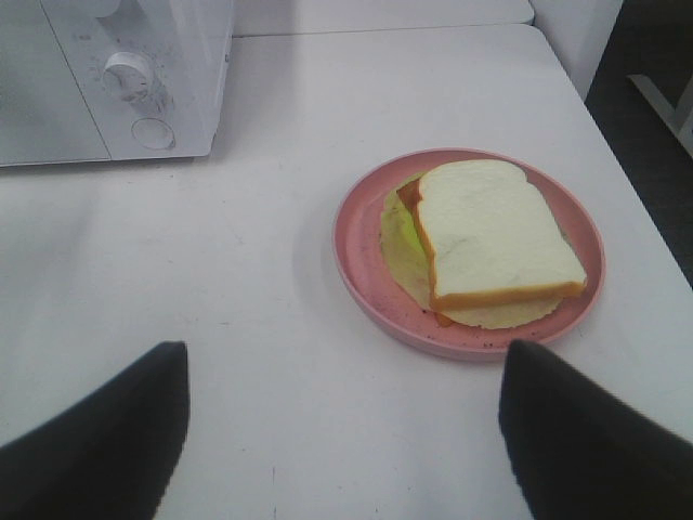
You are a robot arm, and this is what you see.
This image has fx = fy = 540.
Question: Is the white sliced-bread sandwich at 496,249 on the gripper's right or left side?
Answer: Right.

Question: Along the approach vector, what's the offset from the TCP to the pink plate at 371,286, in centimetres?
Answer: ~28.7 centimetres.

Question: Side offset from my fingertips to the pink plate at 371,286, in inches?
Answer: Right 1.0 inches.

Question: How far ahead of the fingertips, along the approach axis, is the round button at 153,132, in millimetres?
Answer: ~396 millimetres.

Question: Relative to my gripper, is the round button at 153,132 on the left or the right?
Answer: Left.

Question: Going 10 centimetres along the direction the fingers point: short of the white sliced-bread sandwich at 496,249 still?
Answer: Yes.

